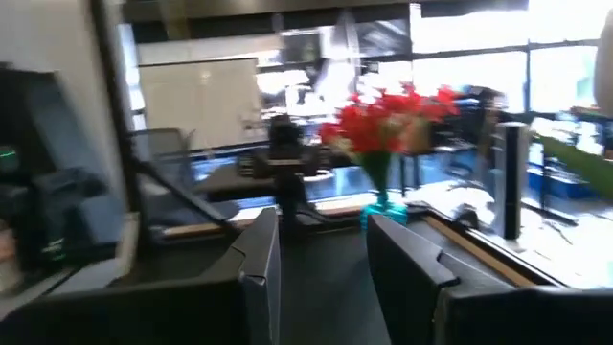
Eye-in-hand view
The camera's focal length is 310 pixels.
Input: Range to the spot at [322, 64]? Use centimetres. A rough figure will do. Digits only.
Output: 340
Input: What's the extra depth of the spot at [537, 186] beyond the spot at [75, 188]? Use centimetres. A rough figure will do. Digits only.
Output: 225
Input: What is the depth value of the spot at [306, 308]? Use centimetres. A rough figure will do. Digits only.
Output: 48
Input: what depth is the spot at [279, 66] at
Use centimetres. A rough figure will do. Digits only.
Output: 338
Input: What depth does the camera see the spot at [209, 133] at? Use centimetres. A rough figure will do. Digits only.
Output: 327
